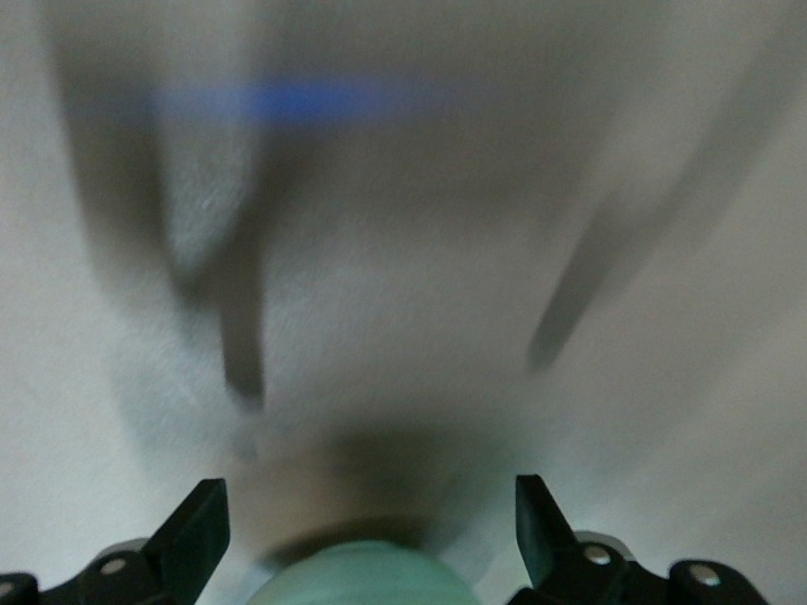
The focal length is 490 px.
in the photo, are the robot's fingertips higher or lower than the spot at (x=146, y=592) higher
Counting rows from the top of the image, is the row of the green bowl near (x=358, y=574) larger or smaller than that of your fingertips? larger
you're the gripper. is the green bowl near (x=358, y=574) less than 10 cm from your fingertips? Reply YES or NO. YES
